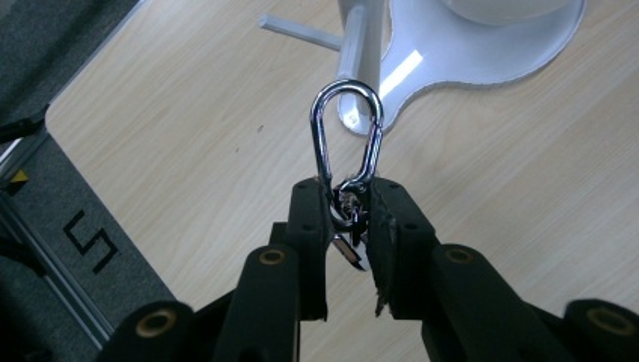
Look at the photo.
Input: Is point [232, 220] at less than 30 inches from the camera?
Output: Yes.
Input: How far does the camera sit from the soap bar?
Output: Not found.
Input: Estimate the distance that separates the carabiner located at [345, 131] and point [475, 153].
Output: Roughly 4.9 inches.
